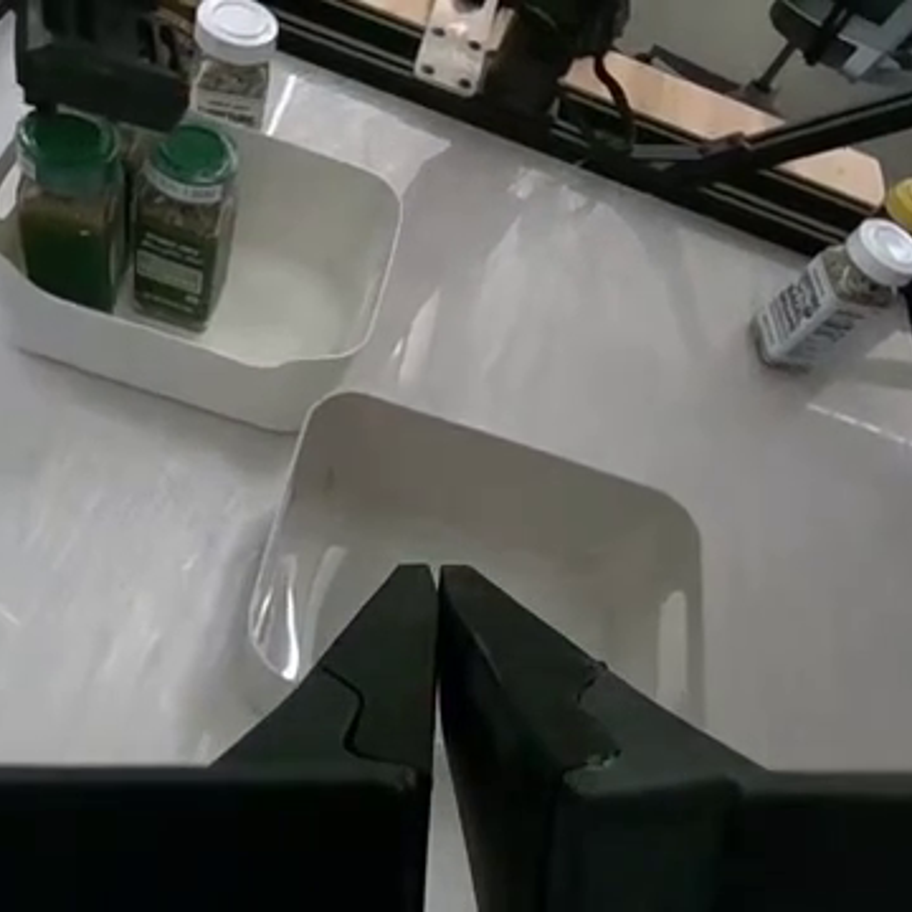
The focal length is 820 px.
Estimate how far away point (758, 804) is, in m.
0.036
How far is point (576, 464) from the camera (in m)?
0.383
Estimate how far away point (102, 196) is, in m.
0.367
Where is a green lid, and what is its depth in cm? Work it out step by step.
Location: (193, 160)
Endpoints: (164, 139), (232, 173)
Apparent size = sqrt((232 - 164)**2 + (173 - 139)**2) = 76 px
Real size ~ 3.4 cm
Distance = focal length * real size / apparent size = 820 * 3.4 / 76 = 36.7 cm
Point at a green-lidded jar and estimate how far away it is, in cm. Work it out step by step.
Location: (69, 191)
Endpoints: (18, 213), (122, 209)
Apparent size = sqrt((122 - 18)**2 + (213 - 209)**2) = 104 px
Real size ~ 4.7 cm
Distance = focal length * real size / apparent size = 820 * 4.7 / 104 = 37.1 cm
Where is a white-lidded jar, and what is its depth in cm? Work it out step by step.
Location: (221, 54)
Endpoints: (199, 56), (269, 67)
Apparent size = sqrt((269 - 199)**2 + (67 - 56)**2) = 71 px
Real size ~ 3.8 cm
Distance = focal length * real size / apparent size = 820 * 3.8 / 71 = 43.9 cm
